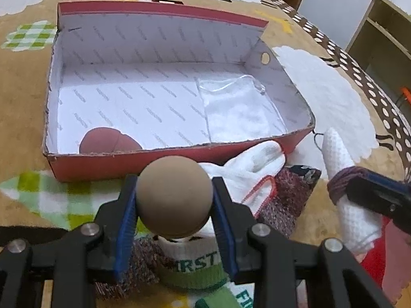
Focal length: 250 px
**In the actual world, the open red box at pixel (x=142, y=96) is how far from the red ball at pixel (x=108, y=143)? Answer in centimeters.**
about 10.1cm

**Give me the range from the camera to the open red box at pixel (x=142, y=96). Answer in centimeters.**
about 28.5cm

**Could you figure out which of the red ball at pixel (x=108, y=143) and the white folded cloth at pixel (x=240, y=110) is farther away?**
the white folded cloth

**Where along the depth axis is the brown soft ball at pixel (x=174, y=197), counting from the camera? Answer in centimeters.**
about 9.5cm

